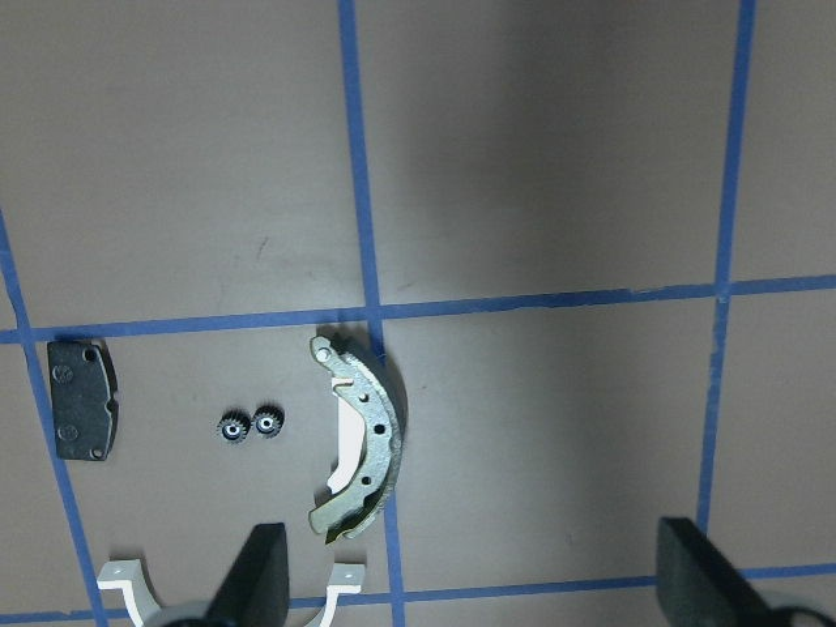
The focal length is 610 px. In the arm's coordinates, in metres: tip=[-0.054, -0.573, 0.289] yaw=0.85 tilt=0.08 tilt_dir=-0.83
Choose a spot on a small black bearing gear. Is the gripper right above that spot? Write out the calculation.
Small black bearing gear: pixel (233, 427)
Where the gripper would land: (444, 319)
Offset right in the picture ~ -0.161 m
Offset up in the picture ~ -0.079 m
Picture right, in the arm's axes = (cos(yaw), sin(yaw)) = (cos(0.85), sin(0.85)) = (0.660, 0.751)
Picture up, in the arm's axes = (-sin(yaw), cos(yaw)) = (-0.751, 0.660)
Move = offset right * picture right + offset up * picture up = -0.161 * (0.660, 0.751) + (-0.079) * (-0.751, 0.660) = (-0.047, -0.173) m
New position = tip + move = (-0.054, -0.573) + (-0.047, -0.173) = (-0.101, -0.746) m
Length of the move = sqrt((-0.047)**2 + (-0.173)**2) = 0.179 m
Lined up (within 0.02 m)? 0.179 >= 0.02, so no
